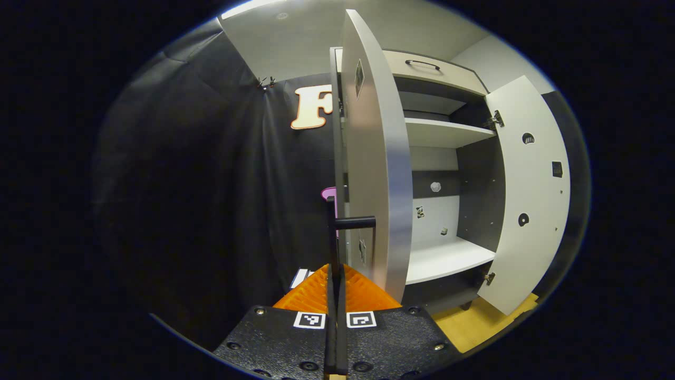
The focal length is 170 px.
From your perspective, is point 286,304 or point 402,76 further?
point 402,76

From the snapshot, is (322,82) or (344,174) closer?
(344,174)

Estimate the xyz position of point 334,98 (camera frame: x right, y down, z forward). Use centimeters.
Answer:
(-0.5, -23.3, 31.6)

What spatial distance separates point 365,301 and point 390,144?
0.110 meters

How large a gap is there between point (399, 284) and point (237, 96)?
0.772 metres

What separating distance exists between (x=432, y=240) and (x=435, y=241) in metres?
0.024

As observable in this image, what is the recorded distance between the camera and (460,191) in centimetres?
59.2

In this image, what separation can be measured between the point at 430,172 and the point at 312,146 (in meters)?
0.537

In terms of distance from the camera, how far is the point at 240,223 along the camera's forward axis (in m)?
0.562

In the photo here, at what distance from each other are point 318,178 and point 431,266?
619 mm

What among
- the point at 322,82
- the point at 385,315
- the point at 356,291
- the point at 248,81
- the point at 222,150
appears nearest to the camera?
the point at 385,315

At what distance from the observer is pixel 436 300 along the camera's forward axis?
0.426 meters

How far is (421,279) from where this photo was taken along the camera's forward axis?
1.124 ft

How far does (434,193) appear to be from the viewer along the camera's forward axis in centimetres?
61.0

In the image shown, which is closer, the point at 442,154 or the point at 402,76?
the point at 402,76

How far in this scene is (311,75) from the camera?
737mm

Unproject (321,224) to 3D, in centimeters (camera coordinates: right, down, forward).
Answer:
(-7.5, 17.4, 80.3)

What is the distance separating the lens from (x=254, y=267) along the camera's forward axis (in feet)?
1.913

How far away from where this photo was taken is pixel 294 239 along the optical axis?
808 millimetres

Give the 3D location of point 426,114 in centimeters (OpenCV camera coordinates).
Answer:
(38.0, -37.6, 57.2)

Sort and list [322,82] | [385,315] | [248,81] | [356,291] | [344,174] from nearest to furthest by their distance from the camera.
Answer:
[385,315], [356,291], [344,174], [248,81], [322,82]

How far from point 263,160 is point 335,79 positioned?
0.584 metres

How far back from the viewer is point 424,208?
2.039 ft
